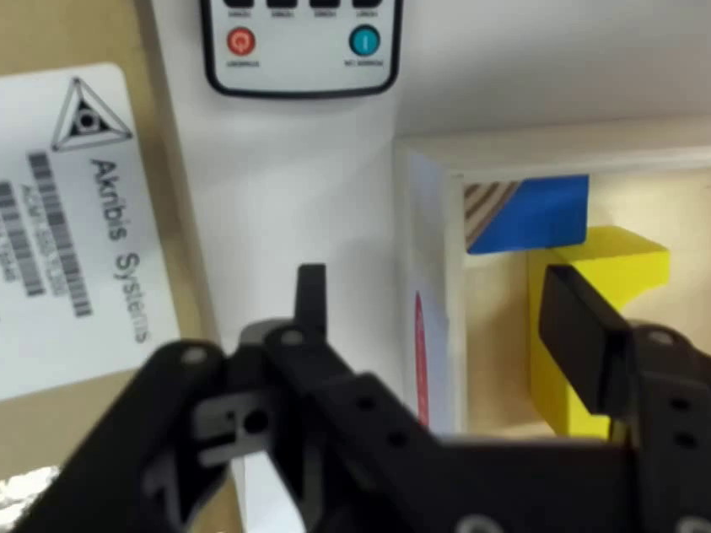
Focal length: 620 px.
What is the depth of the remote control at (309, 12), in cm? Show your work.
True size ~ 5.2 cm
Opposite edges: (202, 12), (400, 12)
Size in pixels = 400 - 202 = 198 px
Depth = focal length * true size / size in pixels = 620 * 5.2 / 198 = 16.3 cm
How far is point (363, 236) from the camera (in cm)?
20.9
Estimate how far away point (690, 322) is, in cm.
23.0
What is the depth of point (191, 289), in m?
0.154
